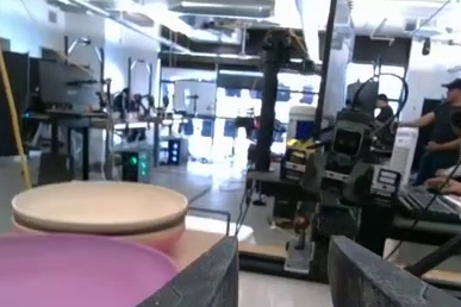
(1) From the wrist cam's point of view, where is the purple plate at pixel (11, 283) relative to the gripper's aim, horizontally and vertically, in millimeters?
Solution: left by 204, then down by 118
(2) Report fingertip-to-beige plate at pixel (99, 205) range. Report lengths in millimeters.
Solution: 435
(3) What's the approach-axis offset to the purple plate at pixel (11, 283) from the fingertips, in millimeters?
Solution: 167
